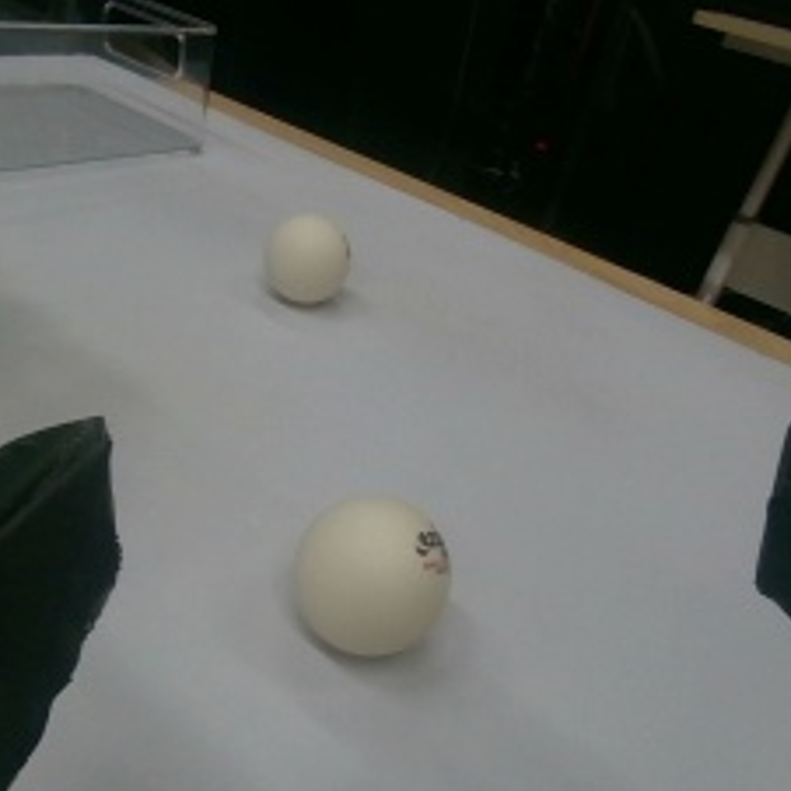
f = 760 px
Side to side, the width of the white ball located at (x=372, y=551) is about 36 millimetres.
